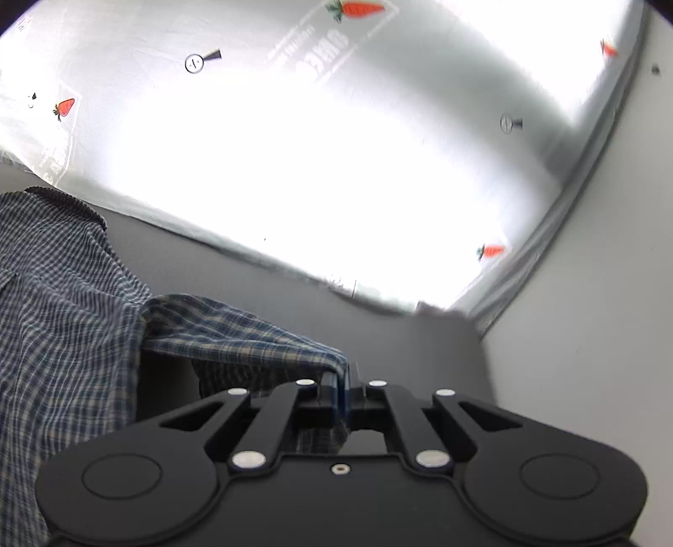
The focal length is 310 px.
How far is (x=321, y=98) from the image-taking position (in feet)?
1.185

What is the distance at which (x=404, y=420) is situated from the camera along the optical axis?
0.244 ft

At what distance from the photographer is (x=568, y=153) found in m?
0.475

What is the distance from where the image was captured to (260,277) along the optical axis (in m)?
0.481

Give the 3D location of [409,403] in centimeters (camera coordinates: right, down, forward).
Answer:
(1.9, 3.2, 8.6)

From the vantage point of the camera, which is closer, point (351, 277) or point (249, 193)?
point (249, 193)

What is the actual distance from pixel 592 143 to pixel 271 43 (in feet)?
2.124

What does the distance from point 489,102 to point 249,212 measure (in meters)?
0.429

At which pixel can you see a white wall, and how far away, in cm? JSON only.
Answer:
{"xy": [588, 336], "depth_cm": 41.5}

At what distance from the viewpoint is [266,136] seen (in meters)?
0.389

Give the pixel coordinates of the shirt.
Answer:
[62, 319]

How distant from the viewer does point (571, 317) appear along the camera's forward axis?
46.2 cm

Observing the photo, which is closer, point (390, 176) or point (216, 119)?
point (216, 119)

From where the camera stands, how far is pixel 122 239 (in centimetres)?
36.0

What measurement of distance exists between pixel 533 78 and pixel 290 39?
40.4 cm

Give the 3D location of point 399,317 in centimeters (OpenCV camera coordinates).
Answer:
(10.9, 4.7, 61.6)

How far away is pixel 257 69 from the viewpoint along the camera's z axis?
319 mm

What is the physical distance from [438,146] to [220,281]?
38.6cm

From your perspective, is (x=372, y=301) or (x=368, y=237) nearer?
(x=368, y=237)
